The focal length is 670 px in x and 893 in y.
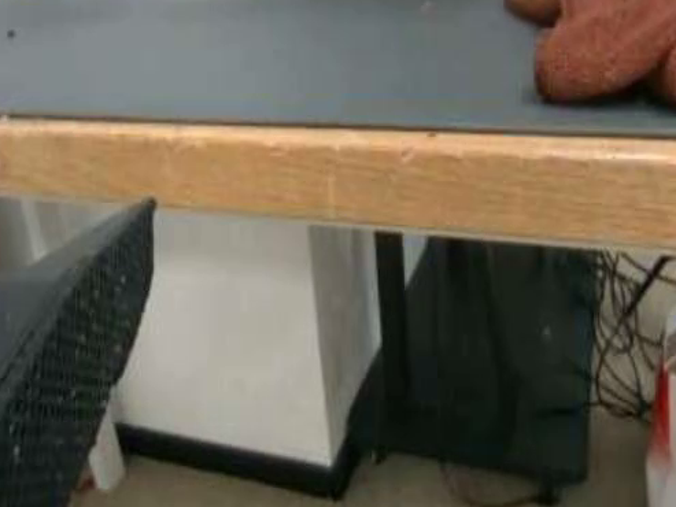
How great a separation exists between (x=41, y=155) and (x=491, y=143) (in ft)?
0.625

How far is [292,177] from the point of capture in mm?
248

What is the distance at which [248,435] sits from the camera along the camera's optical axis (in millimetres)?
1252

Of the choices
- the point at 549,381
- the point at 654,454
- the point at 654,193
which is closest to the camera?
the point at 654,193

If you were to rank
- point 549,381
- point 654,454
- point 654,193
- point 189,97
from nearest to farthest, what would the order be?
point 654,193 → point 189,97 → point 654,454 → point 549,381

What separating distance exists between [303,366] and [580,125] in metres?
0.957

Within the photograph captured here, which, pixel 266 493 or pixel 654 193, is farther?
pixel 266 493

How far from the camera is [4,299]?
0.094 m

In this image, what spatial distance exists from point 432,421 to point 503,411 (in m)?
0.128

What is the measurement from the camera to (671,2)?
0.708 feet

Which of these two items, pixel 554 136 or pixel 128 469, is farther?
pixel 128 469

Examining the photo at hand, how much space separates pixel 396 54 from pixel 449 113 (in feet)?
0.263

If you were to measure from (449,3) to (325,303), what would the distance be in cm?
76.6

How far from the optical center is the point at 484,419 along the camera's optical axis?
118.4cm

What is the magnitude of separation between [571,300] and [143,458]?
0.899 m

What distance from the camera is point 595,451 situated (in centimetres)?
116.8

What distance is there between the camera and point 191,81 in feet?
1.024

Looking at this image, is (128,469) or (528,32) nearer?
(528,32)

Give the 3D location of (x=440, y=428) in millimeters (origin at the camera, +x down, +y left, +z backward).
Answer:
(233, -185, -1197)

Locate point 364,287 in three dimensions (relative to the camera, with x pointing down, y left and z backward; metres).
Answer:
(0.046, -0.051, -1.260)

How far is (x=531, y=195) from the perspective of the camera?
0.705 feet

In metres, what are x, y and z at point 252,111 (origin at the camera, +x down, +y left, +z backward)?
(-0.043, 0.034, -0.265)

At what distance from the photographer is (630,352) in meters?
1.325
